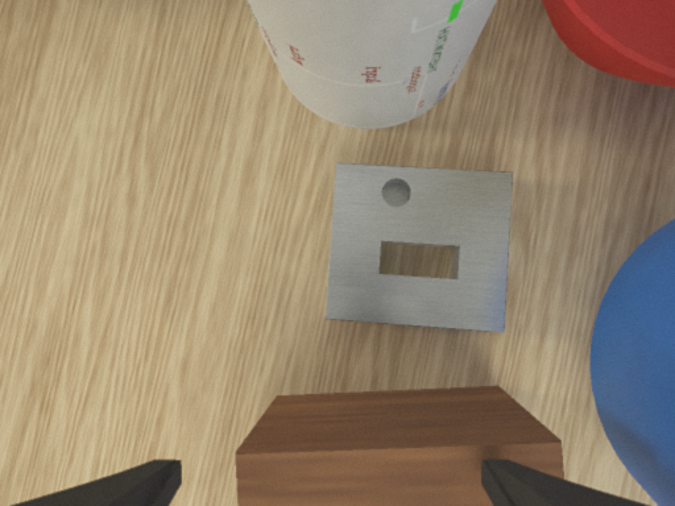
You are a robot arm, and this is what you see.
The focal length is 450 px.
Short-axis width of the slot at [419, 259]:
0.014 m
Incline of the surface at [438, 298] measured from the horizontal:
0°
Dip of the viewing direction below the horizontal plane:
85°
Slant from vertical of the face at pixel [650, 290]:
7°
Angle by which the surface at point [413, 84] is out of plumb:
1°
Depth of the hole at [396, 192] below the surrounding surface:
0.011 m
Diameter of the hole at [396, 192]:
0.012 m
